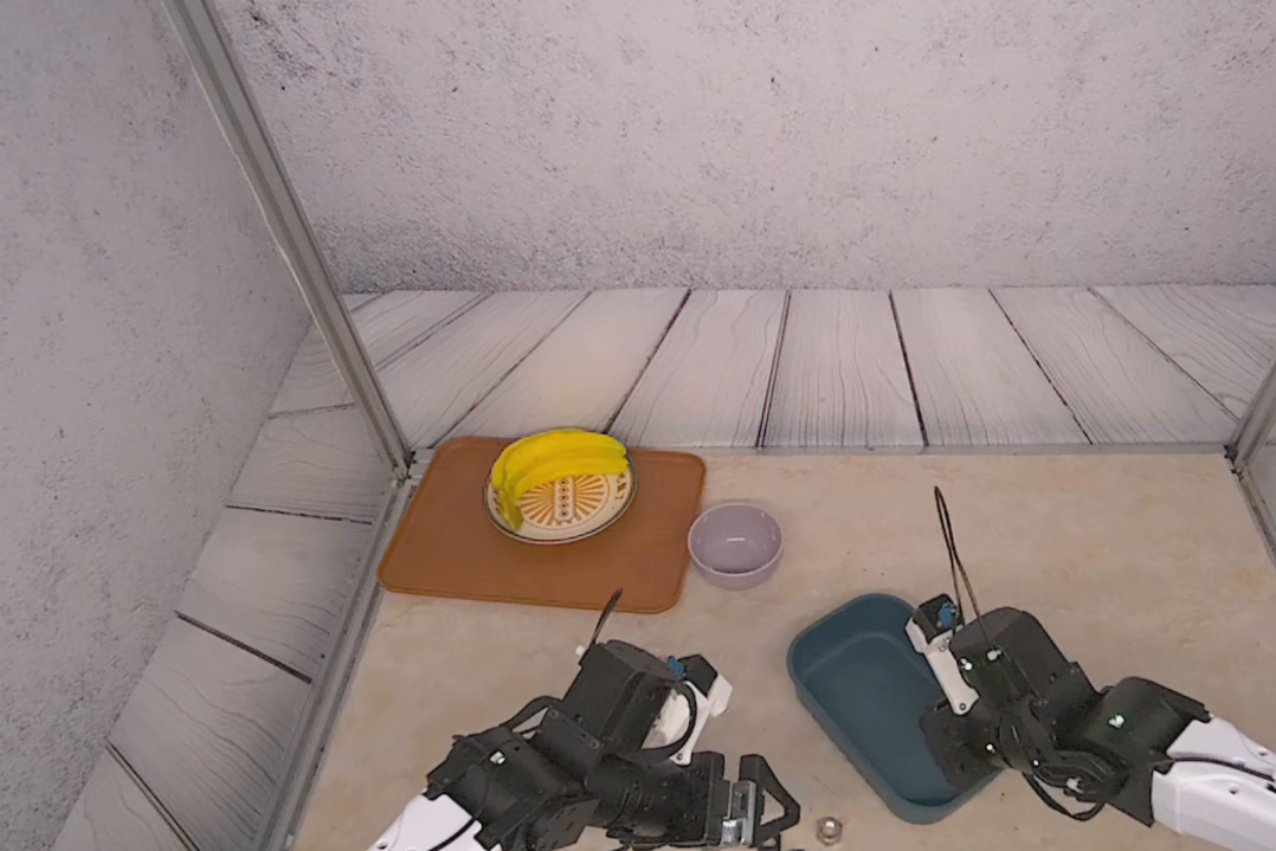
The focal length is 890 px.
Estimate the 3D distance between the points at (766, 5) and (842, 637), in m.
0.647
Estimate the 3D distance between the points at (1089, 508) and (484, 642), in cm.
78.3
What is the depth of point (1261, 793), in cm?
51.0
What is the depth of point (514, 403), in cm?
120.6
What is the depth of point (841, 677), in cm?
100.5
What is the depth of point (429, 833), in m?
0.506
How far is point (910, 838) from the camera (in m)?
0.886
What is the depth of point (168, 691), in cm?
80.0
